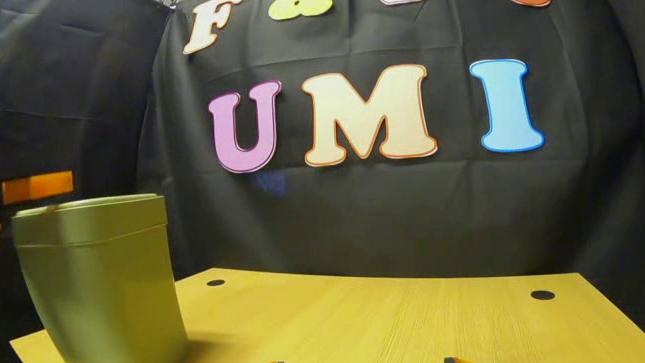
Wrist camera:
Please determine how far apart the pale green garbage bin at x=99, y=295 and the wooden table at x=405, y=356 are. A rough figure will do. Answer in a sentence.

It's about 39 cm.

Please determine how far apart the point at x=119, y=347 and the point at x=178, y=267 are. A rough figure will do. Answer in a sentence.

It's about 84 cm.

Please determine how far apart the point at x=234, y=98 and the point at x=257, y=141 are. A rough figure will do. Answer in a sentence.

It's about 20 cm.

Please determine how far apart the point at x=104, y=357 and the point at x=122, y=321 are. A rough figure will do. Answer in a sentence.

It's about 6 cm.

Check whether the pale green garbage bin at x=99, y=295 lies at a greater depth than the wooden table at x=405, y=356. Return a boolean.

false

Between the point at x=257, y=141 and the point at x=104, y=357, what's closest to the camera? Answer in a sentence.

The point at x=104, y=357 is closer to the camera.

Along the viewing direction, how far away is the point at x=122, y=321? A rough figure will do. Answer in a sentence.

Its depth is about 30 cm.

